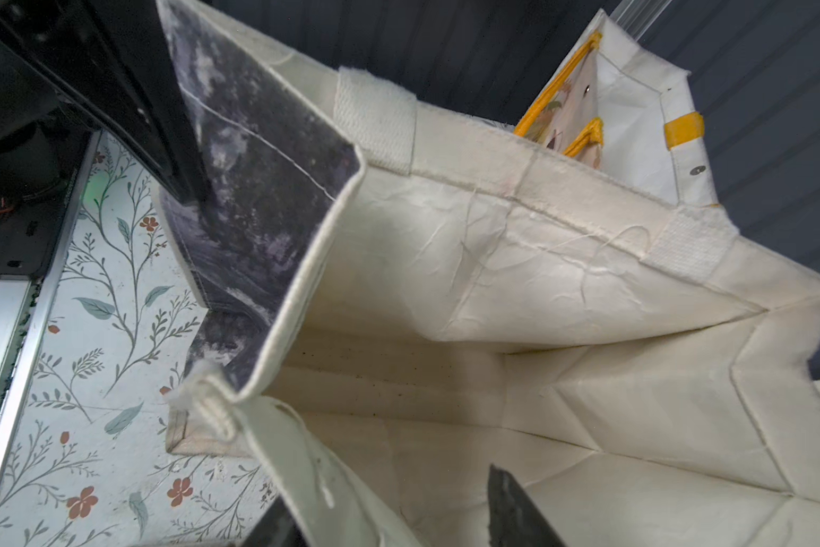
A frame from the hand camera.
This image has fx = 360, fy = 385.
find the forward offset of the bag located at [594, 338] from the fingertips along the gripper's axis
Tell me briefly.

About 12.8 cm along the axis.

I need to center on the bag located at [594, 338]. Shift left or right? Answer in a sentence.

That's right.

